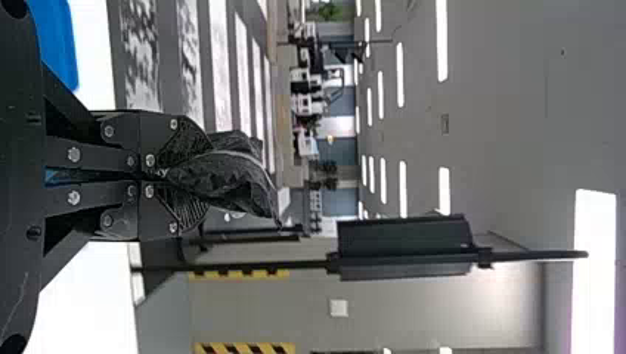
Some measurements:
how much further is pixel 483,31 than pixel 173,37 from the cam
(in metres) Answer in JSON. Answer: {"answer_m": 0.77}
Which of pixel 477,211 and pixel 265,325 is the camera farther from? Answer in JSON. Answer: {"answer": "pixel 477,211"}
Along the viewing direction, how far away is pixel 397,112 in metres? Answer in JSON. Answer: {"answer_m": 7.00}
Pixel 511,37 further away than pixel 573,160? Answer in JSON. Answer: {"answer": true}
